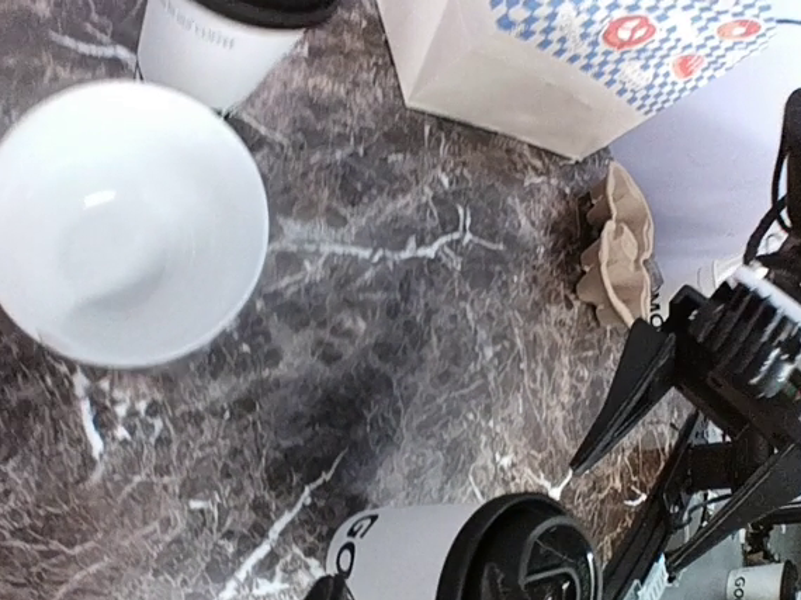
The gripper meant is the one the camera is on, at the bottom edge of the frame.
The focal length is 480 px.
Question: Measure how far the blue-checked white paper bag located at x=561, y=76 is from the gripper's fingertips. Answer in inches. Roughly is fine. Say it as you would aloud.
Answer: Sixteen inches

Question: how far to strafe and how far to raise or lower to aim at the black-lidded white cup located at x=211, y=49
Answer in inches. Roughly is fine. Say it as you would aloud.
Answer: Left three inches, up five inches

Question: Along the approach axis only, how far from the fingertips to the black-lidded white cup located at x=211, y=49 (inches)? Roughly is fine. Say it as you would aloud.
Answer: Five inches

